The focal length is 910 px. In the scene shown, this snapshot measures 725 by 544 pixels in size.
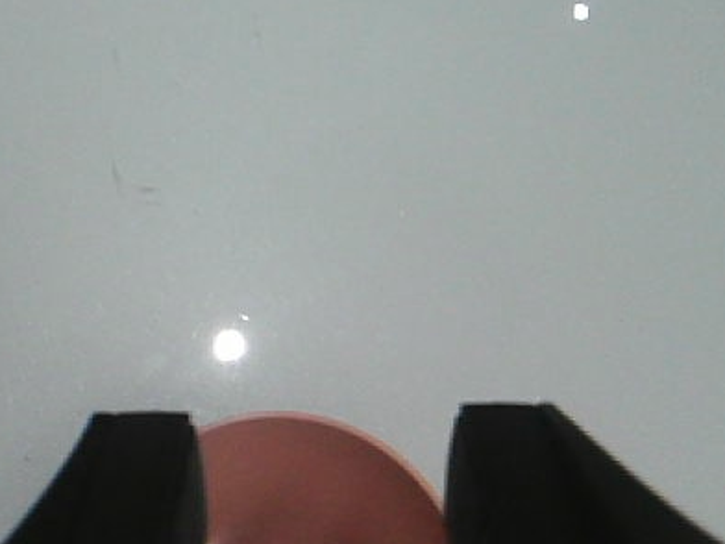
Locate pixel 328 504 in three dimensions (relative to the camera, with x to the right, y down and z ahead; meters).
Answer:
(-0.014, 0.090, 0.360)

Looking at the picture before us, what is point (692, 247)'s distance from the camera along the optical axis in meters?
0.48

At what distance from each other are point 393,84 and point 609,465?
0.46m

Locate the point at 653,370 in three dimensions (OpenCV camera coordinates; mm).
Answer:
(134, 45, 435)

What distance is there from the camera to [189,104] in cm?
52.3

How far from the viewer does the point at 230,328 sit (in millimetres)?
436

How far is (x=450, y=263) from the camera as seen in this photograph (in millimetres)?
465

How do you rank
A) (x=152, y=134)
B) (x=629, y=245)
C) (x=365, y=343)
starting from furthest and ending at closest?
(x=152, y=134)
(x=629, y=245)
(x=365, y=343)

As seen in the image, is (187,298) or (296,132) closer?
(187,298)

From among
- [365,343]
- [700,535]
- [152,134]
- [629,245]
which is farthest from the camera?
[152,134]

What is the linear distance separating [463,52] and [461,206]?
122 millimetres

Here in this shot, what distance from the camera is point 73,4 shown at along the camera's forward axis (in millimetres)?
571

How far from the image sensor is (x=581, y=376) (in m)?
0.43

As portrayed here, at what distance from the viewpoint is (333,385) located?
0.42 m

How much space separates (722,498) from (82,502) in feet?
1.19

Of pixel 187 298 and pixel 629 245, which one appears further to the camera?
pixel 629 245

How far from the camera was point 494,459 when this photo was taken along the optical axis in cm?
9.9

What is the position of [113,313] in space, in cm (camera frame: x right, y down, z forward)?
(-12.1, 2.0, 43.8)

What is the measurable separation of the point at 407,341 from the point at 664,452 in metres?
0.12

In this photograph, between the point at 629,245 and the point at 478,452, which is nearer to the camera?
the point at 478,452

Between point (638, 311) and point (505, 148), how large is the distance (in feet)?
0.39

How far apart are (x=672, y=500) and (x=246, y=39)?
35.1 cm

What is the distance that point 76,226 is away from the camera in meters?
0.47
